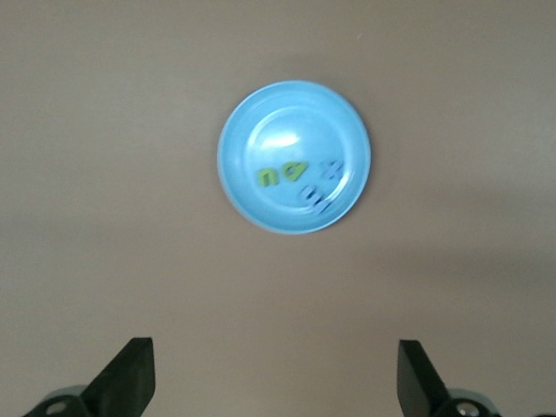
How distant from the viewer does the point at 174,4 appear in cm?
56.7

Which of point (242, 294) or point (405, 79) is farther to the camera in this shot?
point (242, 294)

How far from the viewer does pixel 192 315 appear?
618 millimetres

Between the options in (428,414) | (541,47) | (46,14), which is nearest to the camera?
(428,414)

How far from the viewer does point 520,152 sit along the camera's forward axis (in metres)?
0.52

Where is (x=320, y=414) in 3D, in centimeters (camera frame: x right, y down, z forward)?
(6.2, 30.3, 60.5)

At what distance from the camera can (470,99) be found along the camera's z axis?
52.2cm

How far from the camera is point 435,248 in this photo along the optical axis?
0.55 meters

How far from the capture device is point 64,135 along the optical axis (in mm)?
614

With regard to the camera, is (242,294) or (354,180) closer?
(354,180)

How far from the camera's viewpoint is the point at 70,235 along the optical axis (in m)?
0.63

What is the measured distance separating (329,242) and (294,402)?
247mm

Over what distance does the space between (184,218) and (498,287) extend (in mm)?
447

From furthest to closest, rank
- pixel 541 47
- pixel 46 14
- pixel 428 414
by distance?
1. pixel 46 14
2. pixel 541 47
3. pixel 428 414

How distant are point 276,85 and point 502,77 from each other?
0.29m

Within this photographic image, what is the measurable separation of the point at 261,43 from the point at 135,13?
0.595 ft

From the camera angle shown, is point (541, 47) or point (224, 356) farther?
point (224, 356)

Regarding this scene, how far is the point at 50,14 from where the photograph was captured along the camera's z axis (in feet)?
1.95

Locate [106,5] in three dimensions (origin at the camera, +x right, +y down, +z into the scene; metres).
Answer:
(-0.237, -0.280, 0.581)

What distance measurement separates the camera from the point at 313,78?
55.0 centimetres

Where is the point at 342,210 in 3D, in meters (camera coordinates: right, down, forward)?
(0.086, 0.002, 0.545)

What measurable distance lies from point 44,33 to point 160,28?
17.2 centimetres

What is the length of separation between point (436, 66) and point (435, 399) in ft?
1.65
